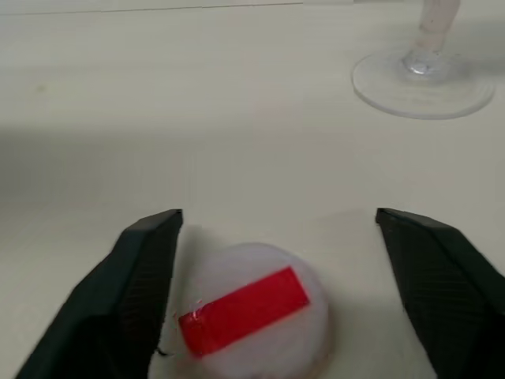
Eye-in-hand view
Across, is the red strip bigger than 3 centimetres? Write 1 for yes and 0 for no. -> 0
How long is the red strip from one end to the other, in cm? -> 3.4
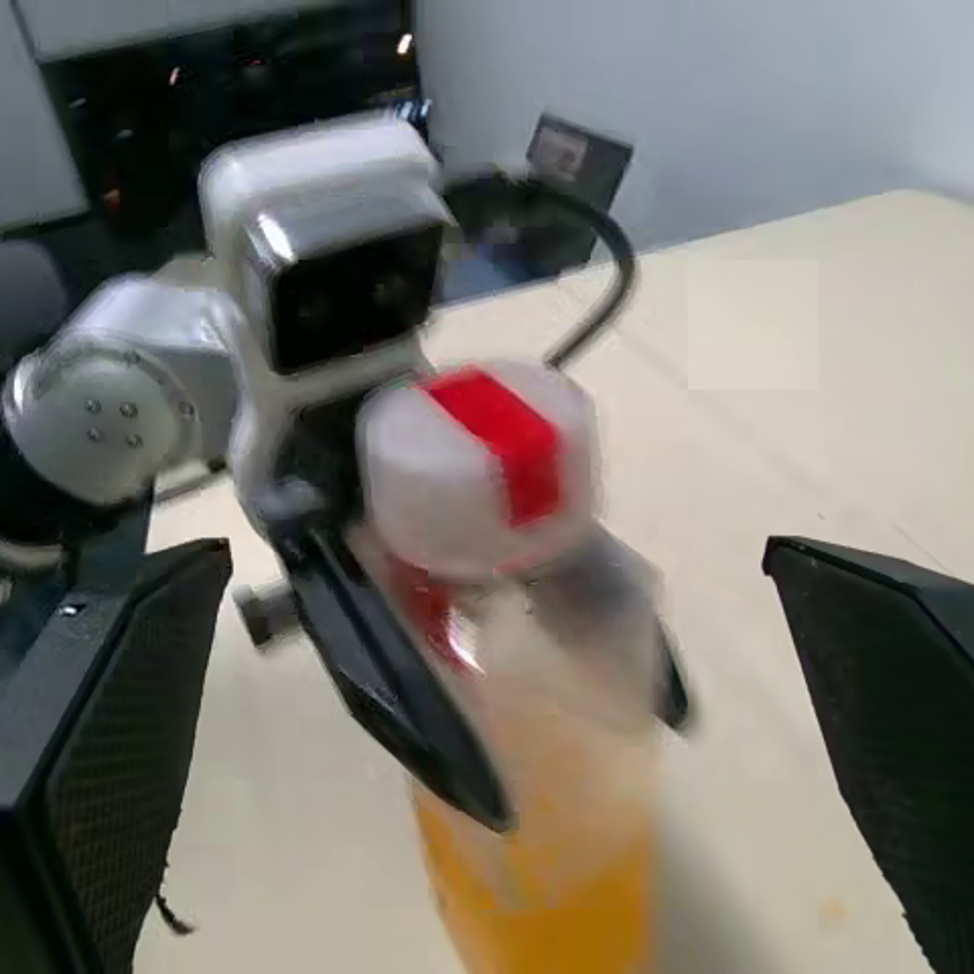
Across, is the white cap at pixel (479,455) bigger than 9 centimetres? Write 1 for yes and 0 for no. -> 0
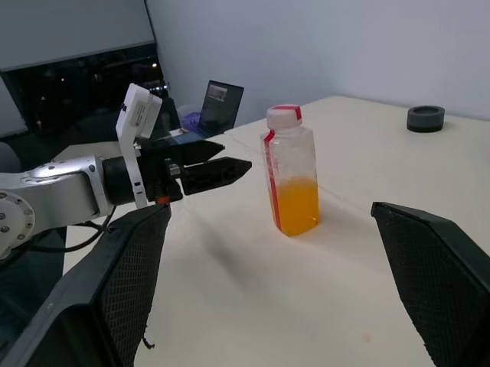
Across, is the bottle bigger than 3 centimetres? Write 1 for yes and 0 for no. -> 1
